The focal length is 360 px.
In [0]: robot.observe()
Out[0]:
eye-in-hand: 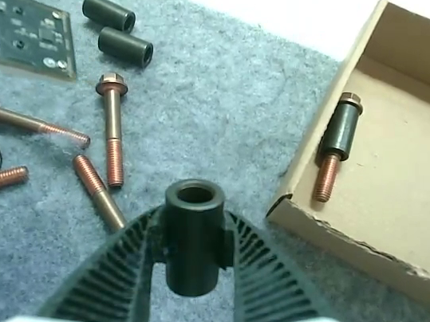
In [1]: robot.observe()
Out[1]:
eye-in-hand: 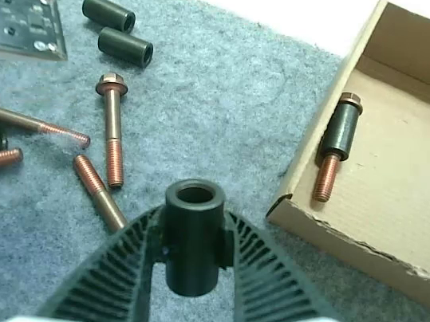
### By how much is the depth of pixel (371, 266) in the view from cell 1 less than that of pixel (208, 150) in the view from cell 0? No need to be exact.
4 centimeters

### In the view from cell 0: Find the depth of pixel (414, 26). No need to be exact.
around 23 centimeters

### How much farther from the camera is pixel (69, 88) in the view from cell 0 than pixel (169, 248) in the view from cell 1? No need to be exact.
12 centimeters

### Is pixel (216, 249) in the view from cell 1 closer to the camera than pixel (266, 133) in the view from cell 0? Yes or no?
yes

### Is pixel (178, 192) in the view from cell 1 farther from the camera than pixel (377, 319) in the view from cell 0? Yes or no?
no

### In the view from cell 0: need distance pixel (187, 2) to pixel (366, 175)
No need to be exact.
around 19 centimeters

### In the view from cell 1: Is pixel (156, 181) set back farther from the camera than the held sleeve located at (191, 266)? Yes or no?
yes

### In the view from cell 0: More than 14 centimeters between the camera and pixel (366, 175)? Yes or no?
yes

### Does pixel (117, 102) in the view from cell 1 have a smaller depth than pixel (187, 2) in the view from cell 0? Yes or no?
yes

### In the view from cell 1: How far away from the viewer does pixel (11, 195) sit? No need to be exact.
around 21 centimeters

